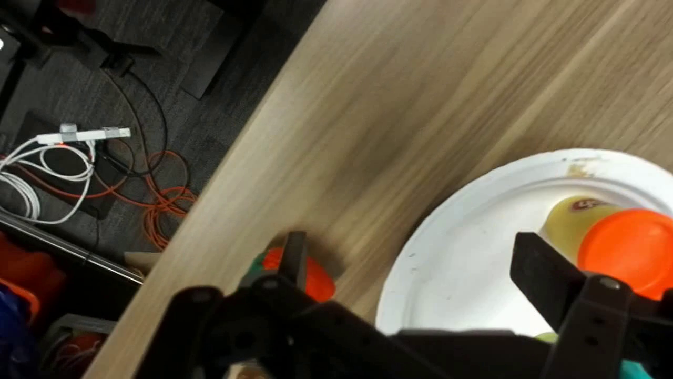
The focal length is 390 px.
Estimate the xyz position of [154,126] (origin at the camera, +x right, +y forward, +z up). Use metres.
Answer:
(-0.598, 1.256, 0.212)

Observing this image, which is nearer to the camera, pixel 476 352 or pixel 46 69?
pixel 476 352

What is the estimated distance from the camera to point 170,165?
4.252 ft

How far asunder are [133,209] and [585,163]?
4.645 feet

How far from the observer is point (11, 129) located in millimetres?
1248

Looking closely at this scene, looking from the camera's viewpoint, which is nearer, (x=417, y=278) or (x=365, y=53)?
(x=365, y=53)

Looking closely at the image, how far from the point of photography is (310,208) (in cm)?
23.3

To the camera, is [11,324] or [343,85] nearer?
[343,85]

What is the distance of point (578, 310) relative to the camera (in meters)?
0.10

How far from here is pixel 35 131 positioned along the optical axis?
4.107 ft

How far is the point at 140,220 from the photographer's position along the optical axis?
135.5 cm

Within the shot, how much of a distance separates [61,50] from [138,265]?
127.8cm

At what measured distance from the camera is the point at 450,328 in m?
0.26

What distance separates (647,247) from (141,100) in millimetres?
1340

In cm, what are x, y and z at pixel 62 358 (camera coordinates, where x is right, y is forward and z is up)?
(-84.7, 118.6, -51.3)

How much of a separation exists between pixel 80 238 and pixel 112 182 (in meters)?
0.25

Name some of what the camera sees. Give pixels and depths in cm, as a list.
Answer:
- red ball (319, 278): 21.3 cm

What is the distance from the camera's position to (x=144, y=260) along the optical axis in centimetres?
139.7
